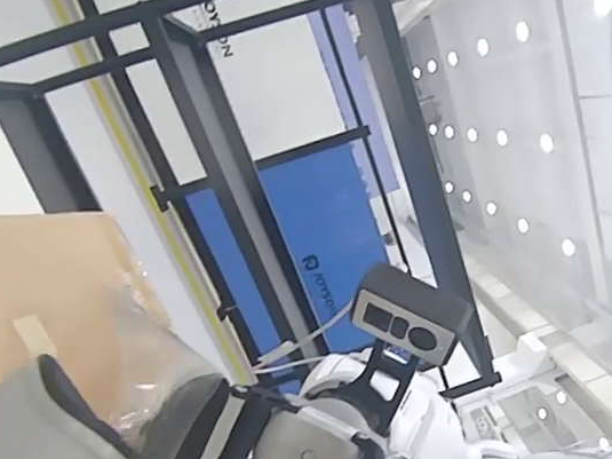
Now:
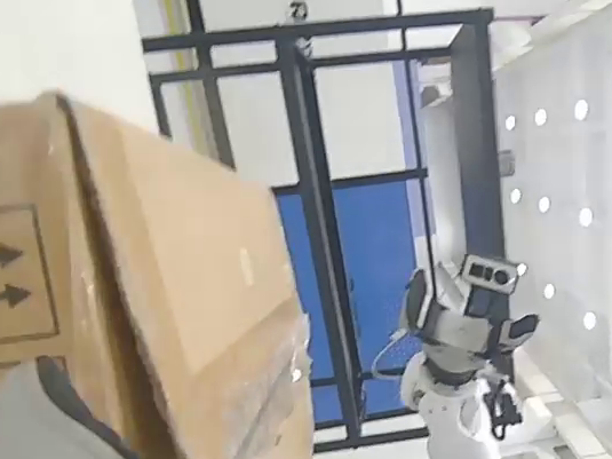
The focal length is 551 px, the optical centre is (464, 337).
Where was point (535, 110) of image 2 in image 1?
[476, 40]
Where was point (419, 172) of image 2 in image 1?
[360, 131]
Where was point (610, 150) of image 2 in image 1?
[557, 70]
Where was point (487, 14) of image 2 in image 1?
out of view
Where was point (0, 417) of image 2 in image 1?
moved
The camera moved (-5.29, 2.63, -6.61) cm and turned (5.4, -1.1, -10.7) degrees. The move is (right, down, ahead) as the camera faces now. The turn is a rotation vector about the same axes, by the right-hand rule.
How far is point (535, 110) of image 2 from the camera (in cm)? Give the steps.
In image 1: (476, 40)
Lens distortion: small
With the camera's turn undone = (476, 40) rotated by (-5.4, 1.1, 10.7) degrees = (534, 111)
Parallax in x = 534 − 535 = -1 px, too small to triangulate
Depth ≈ 658.0 cm
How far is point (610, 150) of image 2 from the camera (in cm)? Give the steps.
In image 1: (557, 70)
Lens distortion: small
With the camera's turn undone = (557, 70) rotated by (-5.4, 1.1, 10.7) degrees = (606, 152)
Parallax in x = 606 − 610 = -4 px, too small to triangulate
Depth ≈ 594.9 cm
